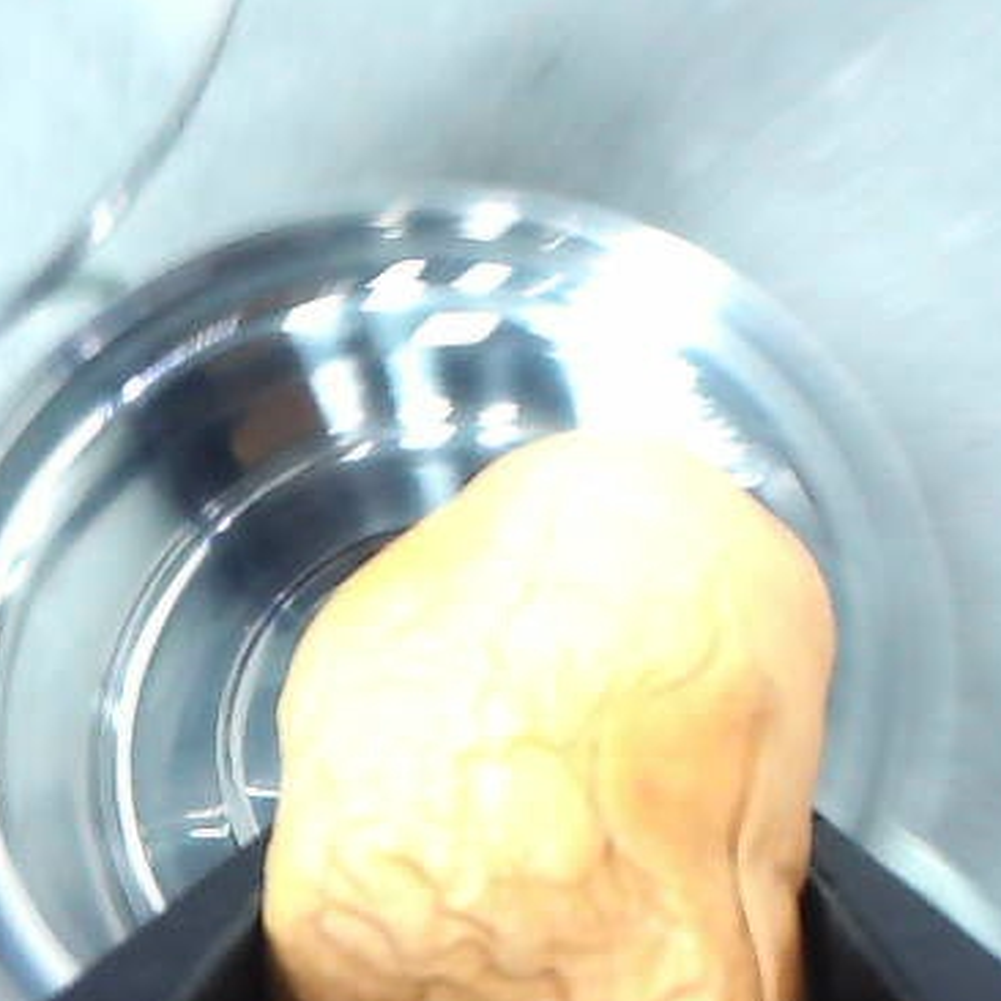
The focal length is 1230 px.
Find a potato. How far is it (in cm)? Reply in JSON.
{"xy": [553, 780], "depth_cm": 9.5}
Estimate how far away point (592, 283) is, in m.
0.312
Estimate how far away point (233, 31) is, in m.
0.524
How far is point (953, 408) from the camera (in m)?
0.455
